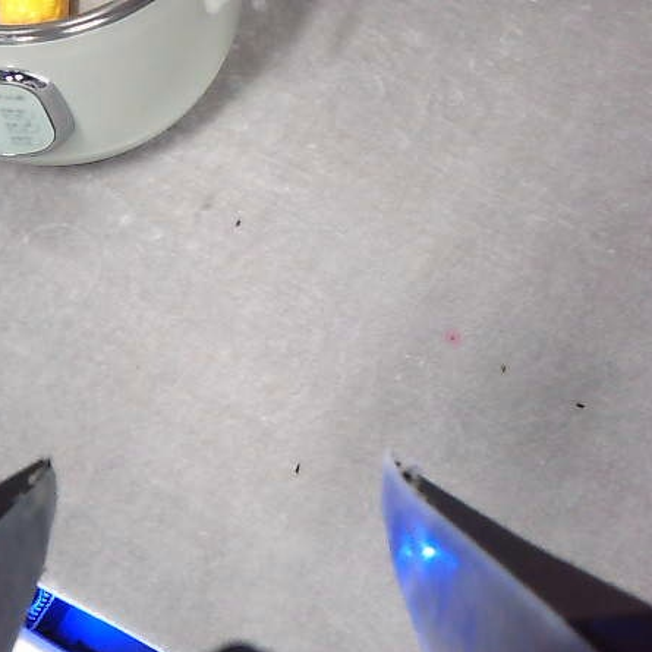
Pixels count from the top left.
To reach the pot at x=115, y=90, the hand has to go left.
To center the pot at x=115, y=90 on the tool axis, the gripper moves 6 centimetres to the left and 7 centimetres up.
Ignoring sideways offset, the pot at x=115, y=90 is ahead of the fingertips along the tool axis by 28 centimetres.
